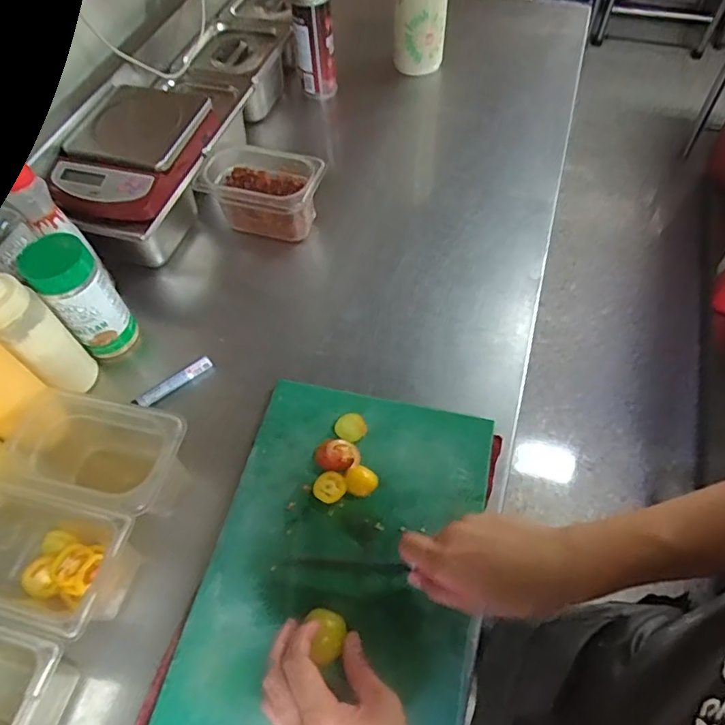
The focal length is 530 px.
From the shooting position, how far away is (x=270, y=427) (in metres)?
0.62

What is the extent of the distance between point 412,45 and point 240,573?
94.7cm

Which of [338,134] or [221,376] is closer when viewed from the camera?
[221,376]

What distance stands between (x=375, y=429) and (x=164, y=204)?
402 millimetres

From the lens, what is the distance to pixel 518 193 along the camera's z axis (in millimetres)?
839

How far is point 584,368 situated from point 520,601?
1.46m

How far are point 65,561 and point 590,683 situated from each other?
0.51m

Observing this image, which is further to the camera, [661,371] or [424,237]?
[661,371]

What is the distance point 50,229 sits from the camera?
636 mm

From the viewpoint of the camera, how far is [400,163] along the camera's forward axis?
1063 millimetres

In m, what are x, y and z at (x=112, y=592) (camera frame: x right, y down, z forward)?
(-0.238, 0.219, 0.507)

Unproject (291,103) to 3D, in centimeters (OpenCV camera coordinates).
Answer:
(-13.8, -50.3, 103.4)

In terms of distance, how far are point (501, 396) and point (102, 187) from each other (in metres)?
0.57

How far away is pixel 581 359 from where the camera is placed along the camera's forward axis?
1.76 metres

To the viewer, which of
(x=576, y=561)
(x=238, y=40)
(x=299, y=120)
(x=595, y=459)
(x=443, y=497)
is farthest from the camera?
(x=595, y=459)

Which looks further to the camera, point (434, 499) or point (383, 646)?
point (434, 499)

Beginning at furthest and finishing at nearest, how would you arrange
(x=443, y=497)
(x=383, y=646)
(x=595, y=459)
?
(x=595, y=459), (x=443, y=497), (x=383, y=646)

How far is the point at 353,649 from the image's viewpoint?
0.46 m

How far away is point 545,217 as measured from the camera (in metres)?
0.80

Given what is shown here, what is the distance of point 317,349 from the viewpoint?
69.5cm

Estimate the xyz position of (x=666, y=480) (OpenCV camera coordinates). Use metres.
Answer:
(0.874, 0.338, 1.531)

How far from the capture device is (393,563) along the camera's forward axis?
496 millimetres

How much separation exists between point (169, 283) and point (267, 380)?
0.25 meters
